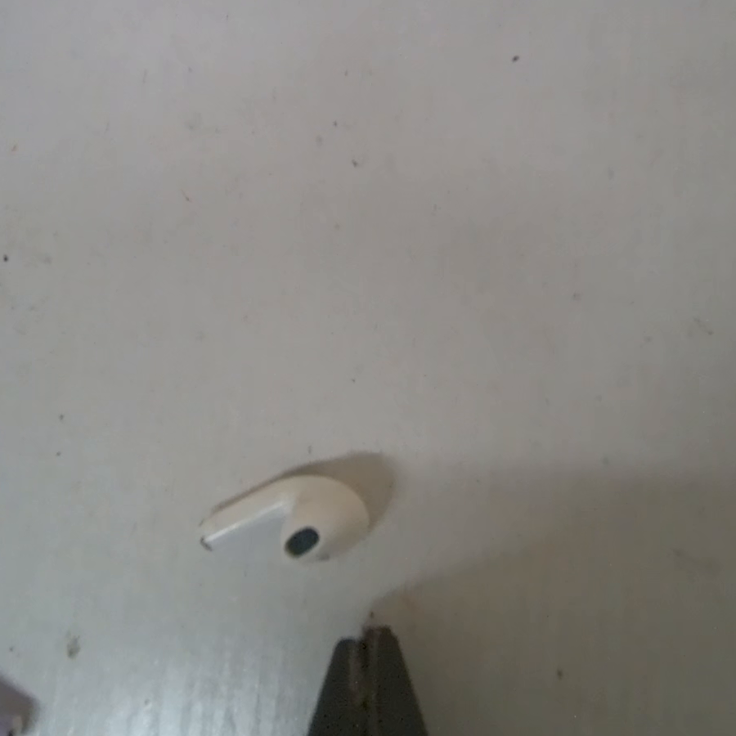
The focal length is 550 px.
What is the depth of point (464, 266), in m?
0.110
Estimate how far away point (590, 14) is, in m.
0.116
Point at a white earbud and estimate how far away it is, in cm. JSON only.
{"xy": [305, 512], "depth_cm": 10.1}
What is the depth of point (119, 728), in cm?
10.4
